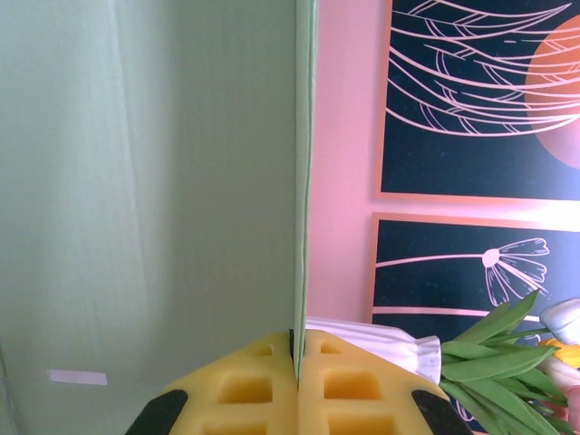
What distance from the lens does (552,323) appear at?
313 mm

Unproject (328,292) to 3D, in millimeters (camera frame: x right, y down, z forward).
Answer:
(63, 115, 581)

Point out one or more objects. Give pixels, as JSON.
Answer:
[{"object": "upright green panel", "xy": [145, 181]}]

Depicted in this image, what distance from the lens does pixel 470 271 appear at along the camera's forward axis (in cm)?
53.2

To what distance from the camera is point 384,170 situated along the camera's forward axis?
22.12 inches

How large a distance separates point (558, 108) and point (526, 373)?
0.391 meters

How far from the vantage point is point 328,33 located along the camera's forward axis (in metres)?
0.578

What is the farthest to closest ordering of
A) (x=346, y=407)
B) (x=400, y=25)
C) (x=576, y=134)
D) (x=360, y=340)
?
1. (x=400, y=25)
2. (x=576, y=134)
3. (x=360, y=340)
4. (x=346, y=407)

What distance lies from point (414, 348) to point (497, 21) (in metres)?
0.490

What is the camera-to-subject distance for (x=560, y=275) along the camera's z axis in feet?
1.649

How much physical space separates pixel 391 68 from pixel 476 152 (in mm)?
183

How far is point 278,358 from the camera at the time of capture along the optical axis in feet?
0.251

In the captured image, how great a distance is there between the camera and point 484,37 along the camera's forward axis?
528 millimetres

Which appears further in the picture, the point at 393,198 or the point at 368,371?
the point at 393,198

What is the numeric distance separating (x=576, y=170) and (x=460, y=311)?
25.5cm

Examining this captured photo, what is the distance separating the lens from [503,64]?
1.712 feet

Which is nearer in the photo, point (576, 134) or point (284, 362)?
point (284, 362)

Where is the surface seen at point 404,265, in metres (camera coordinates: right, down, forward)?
(0.179, 0.069, 0.555)
